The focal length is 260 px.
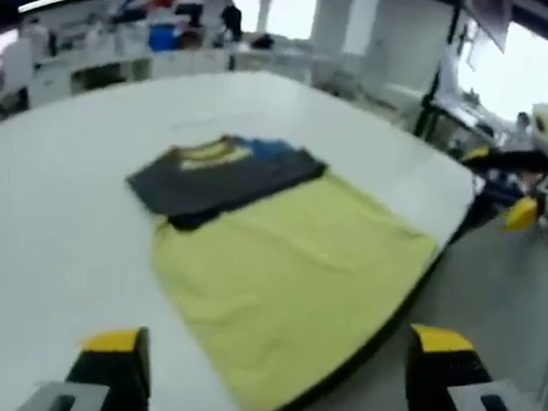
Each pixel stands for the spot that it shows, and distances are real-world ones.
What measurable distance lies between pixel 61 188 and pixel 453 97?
1.334m

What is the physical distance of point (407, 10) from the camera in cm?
353.8

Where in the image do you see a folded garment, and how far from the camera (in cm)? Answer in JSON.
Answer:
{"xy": [227, 170], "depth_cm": 44.3}

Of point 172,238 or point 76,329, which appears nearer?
point 76,329

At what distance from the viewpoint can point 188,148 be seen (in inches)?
19.19

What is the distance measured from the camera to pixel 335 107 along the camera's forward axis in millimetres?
916

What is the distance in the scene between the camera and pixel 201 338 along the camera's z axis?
0.703ft

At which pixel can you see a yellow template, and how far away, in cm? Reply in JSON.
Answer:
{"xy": [293, 279], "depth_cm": 28.7}

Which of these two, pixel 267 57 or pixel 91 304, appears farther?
pixel 267 57

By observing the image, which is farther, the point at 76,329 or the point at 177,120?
the point at 177,120

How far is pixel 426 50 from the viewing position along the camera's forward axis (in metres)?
3.666

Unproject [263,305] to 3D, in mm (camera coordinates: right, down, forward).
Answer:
(-11, 100, 253)

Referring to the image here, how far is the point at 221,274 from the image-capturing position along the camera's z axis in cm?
27.6

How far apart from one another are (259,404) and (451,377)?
17.0 centimetres

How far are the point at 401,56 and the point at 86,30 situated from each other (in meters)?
6.699

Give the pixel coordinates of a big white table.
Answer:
[5,264]

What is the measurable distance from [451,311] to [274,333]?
0.242 meters

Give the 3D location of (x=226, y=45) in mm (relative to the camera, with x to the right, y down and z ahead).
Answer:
(-534, -1799, 2553)

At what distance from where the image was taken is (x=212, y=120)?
639 mm

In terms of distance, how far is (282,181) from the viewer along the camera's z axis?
43.5 centimetres
